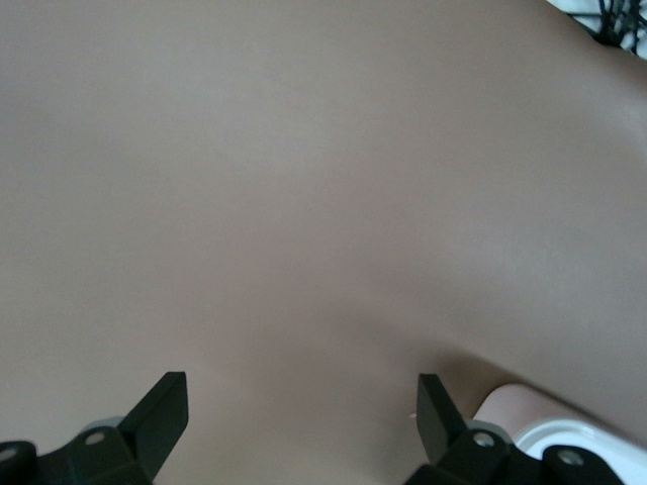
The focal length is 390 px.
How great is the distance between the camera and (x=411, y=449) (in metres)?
0.610

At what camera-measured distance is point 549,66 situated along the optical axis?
20.36 inches

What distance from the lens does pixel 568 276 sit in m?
0.561

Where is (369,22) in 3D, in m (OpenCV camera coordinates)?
(0.057, -0.297, 0.515)

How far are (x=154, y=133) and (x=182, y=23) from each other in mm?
151

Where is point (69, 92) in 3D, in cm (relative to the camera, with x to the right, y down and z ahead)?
(-35.8, -21.5, 54.0)

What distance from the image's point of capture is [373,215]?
55.5cm

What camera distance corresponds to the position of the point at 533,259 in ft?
1.832

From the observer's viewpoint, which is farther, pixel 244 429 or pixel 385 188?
pixel 244 429

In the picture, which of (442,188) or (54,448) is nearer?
(442,188)

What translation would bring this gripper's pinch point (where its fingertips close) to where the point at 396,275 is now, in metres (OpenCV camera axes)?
(0.112, -0.021, 0.403)

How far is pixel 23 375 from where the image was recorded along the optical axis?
1.995 ft

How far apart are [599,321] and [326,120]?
493 millimetres

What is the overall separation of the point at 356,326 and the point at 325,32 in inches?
16.20

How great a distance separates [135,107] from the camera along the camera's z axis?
54.1 cm

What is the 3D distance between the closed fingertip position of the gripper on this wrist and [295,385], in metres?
0.461

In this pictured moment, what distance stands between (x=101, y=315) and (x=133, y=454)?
1.912 ft

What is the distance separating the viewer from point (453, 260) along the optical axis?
562 mm

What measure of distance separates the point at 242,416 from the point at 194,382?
0.091 meters

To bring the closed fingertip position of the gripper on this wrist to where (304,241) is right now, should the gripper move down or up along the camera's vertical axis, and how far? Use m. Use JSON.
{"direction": "up", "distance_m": 0.069}

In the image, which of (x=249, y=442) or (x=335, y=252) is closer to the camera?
(x=335, y=252)

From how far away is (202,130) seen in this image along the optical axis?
0.543 m

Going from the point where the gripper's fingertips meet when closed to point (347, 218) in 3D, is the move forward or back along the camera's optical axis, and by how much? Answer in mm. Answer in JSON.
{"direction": "forward", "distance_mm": 393}

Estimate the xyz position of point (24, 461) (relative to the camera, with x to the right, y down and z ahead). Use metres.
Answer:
(-0.075, 0.053, 0.096)

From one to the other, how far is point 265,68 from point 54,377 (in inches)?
22.40
